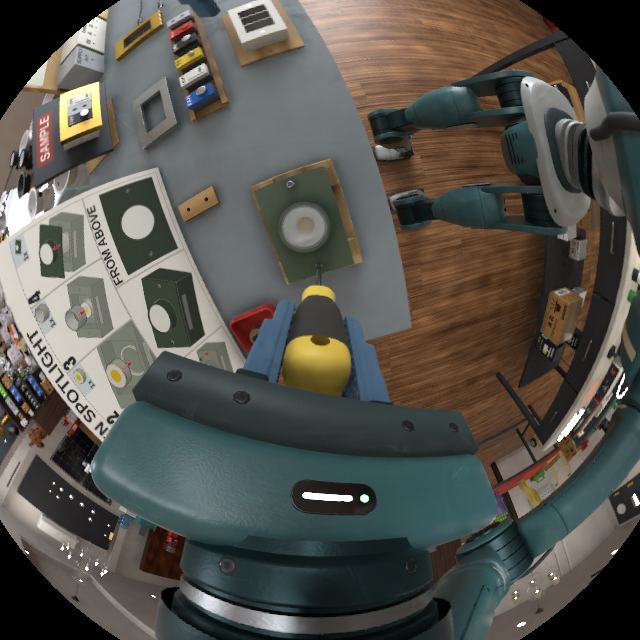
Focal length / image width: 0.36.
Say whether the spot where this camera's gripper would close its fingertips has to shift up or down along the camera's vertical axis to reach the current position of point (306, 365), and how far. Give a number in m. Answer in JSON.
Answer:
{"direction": "down", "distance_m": 0.018}

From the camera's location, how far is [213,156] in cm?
25.6

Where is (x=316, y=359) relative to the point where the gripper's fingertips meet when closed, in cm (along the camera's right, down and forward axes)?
(0.0, 1.5, -5.9)

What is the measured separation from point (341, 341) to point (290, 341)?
0.02 meters

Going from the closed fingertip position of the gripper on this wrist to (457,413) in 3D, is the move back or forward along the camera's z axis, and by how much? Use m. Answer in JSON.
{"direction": "back", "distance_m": 0.081}

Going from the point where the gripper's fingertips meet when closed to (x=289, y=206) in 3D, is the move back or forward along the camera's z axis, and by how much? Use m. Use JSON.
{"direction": "forward", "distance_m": 0.080}

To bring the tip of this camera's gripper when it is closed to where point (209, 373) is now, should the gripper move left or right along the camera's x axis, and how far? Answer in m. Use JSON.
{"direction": "left", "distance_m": 0.030}

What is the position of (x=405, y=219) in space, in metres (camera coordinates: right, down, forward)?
(0.252, -0.296, 0.592)

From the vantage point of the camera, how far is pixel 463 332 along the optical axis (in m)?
1.35

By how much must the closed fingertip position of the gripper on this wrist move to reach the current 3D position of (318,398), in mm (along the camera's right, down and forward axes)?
(1, 22, -89)

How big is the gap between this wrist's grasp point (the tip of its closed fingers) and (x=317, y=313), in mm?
28

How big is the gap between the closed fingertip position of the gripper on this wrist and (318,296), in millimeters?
17

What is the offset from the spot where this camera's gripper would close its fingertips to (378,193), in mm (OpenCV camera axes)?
(88, -186, 137)

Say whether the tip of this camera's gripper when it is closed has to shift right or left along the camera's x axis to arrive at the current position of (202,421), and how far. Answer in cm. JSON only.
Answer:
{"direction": "left", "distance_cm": 2.7}

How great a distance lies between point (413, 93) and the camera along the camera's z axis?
672mm

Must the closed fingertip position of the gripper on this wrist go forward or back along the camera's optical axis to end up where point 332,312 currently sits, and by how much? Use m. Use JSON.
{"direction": "back", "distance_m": 0.021}

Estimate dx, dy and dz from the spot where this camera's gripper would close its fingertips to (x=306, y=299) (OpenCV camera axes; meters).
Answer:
(-0.007, -0.014, -0.004)

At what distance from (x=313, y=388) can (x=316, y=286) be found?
9.5 cm

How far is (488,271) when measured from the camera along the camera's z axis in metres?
1.13
